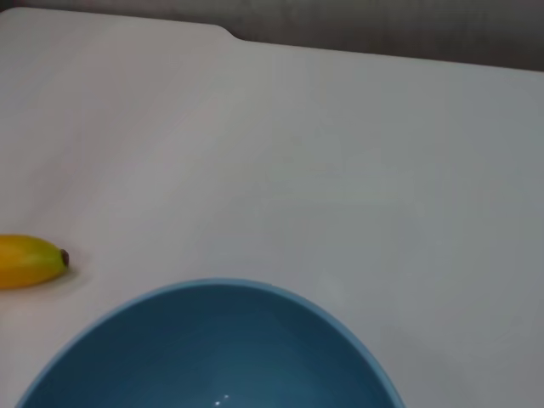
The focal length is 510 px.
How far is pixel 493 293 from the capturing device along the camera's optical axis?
295 mm

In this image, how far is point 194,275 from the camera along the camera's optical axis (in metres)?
0.343

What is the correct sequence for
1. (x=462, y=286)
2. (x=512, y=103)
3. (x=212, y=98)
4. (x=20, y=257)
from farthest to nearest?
(x=212, y=98)
(x=512, y=103)
(x=20, y=257)
(x=462, y=286)

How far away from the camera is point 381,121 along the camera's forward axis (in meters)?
0.423

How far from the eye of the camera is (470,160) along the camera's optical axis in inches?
14.68

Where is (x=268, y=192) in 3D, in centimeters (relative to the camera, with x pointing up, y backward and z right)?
(1.0, -38.7, -0.7)

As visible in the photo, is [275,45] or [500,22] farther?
[275,45]

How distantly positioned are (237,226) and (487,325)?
174 mm

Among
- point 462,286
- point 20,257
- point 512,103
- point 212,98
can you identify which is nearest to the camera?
point 462,286

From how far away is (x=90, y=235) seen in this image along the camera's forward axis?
38.8 centimetres

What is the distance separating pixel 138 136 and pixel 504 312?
335 millimetres

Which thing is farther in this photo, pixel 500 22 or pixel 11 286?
pixel 500 22

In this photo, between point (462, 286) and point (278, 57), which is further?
point (278, 57)

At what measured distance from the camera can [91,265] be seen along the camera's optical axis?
367 mm

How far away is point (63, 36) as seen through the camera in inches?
25.87

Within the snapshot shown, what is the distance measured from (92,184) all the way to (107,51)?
240 mm

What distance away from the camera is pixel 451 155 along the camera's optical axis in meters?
0.380

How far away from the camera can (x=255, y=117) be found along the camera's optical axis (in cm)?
45.9

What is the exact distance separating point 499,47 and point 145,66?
355mm

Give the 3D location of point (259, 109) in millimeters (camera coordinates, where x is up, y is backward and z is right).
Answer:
(87, -468, -16)

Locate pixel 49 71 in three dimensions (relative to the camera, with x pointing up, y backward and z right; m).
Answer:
(0.153, -0.594, -0.261)

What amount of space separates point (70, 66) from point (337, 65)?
31.3cm

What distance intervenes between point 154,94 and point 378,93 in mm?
223
